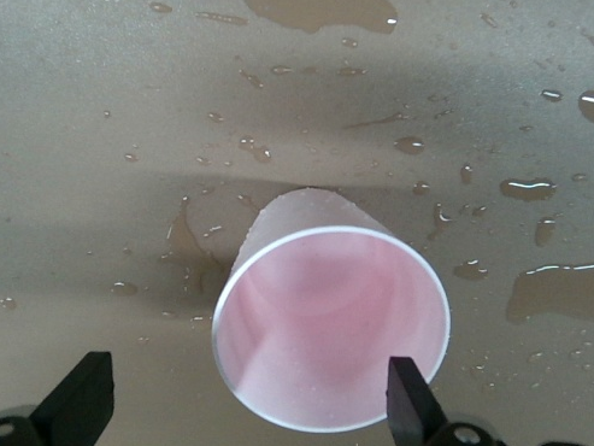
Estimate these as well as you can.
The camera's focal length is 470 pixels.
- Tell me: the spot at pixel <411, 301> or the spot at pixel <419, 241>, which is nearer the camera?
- the spot at pixel <411, 301>
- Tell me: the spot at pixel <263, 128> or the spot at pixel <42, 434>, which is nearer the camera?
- the spot at pixel <42, 434>
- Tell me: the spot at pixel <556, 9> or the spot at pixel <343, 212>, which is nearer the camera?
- the spot at pixel <343, 212>
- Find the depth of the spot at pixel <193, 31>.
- 194 millimeters
